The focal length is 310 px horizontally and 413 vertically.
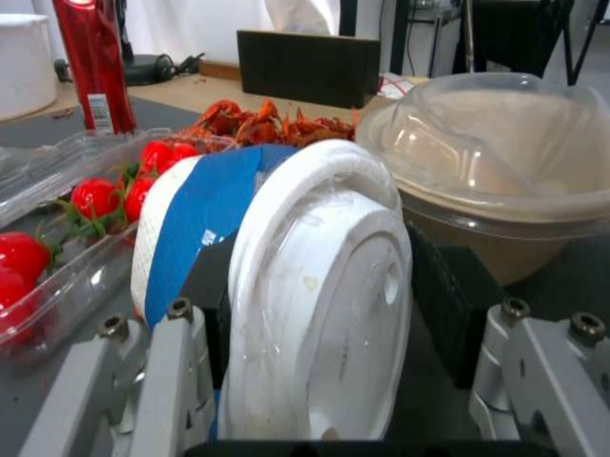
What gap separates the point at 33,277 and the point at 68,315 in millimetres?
27

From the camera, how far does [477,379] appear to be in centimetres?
8.6

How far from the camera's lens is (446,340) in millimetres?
95

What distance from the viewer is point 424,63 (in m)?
1.53

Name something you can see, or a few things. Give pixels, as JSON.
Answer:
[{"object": "lid", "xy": [323, 317]}]

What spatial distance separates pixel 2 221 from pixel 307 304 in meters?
0.24

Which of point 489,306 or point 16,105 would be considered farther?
point 16,105

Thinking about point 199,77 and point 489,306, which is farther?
point 199,77

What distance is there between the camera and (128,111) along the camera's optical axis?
1.241ft

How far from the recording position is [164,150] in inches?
9.90

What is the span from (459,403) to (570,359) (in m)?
0.10

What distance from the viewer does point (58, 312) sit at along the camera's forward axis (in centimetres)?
16.0

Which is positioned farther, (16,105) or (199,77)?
(199,77)

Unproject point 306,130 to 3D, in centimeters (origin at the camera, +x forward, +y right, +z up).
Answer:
(32.8, 0.1, 7.8)

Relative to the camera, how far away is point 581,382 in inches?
2.40

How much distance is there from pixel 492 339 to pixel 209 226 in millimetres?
114

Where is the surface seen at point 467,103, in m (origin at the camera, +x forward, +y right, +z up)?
(0.264, 0.140, 0.081)

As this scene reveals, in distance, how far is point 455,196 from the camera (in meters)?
0.15
